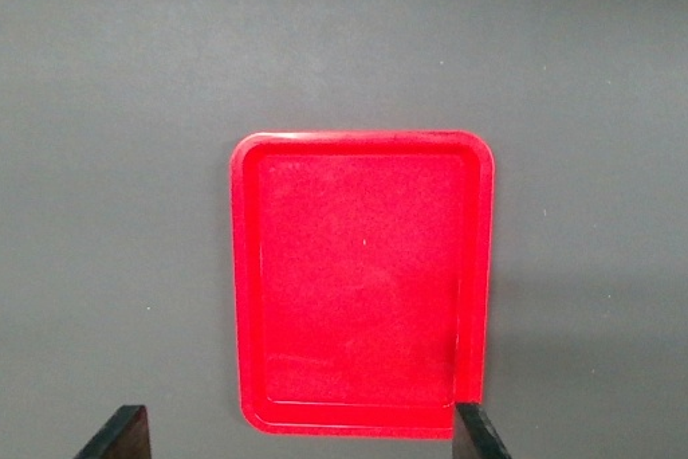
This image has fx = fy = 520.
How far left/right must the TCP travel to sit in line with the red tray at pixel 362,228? right: 39 millimeters
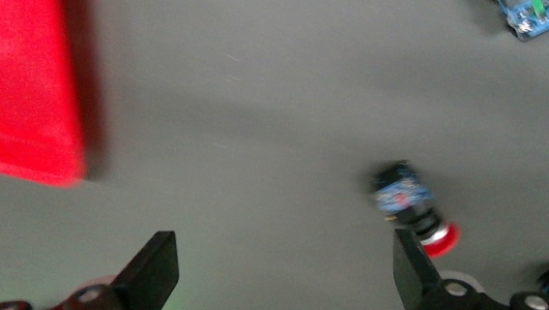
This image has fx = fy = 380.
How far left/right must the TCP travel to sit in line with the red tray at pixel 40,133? left: 268 millimeters
